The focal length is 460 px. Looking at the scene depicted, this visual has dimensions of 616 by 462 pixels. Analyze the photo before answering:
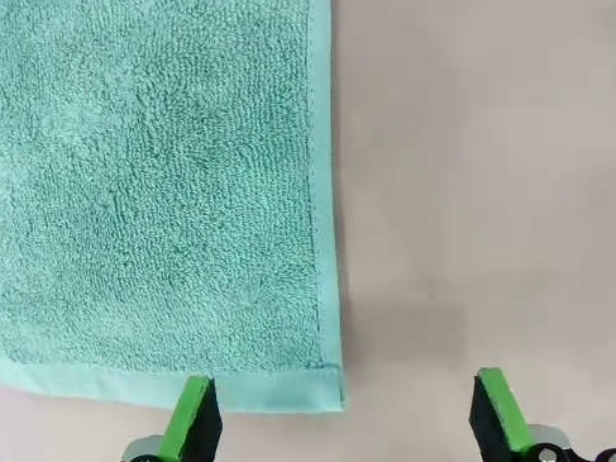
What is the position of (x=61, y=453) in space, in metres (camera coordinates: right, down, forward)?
(-0.140, 0.120, 0.208)

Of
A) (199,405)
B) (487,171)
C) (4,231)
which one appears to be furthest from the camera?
(4,231)

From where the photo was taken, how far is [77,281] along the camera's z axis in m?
0.172

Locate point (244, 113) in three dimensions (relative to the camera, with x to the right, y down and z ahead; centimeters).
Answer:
(-2.1, -3.9, 14.8)

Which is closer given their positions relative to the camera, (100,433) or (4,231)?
(4,231)

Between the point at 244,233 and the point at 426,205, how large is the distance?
6.3 centimetres

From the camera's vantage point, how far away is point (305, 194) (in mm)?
153

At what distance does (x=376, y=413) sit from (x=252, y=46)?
147 mm

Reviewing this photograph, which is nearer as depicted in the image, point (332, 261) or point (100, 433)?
point (332, 261)

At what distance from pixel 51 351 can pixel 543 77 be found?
23.0 cm

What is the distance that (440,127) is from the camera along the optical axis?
142 millimetres

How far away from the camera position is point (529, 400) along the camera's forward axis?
0.170 metres

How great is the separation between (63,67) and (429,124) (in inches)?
5.23

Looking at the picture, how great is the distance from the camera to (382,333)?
16.6cm

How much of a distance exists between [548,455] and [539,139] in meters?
0.101

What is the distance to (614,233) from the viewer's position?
0.146 metres

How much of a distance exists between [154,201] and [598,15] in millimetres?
170

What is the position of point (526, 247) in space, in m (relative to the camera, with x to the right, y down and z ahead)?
(0.078, 0.005, 0.151)

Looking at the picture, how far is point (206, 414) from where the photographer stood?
0.123 m

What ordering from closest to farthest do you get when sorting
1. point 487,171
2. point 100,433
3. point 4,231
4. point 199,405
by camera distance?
1. point 199,405
2. point 487,171
3. point 4,231
4. point 100,433

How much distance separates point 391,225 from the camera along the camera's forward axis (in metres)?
0.154

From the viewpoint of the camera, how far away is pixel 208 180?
0.155 metres
